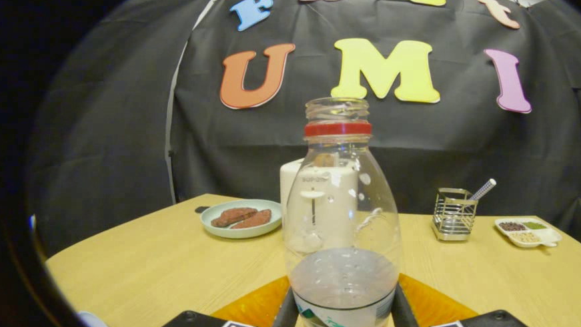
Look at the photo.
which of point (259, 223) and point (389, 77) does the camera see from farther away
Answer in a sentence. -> Comparing how far point (259, 223) and point (389, 77) are from the camera, the farther is point (389, 77).
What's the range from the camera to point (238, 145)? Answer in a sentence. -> Seen from the camera, point (238, 145) lies at a depth of 30.7 in.
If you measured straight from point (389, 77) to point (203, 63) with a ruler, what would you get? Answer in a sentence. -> Point (389, 77) and point (203, 63) sit about 33.2 in from each other.
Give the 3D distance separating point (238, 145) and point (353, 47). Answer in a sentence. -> distance from point (238, 145) to point (353, 47) is roughly 22.1 in
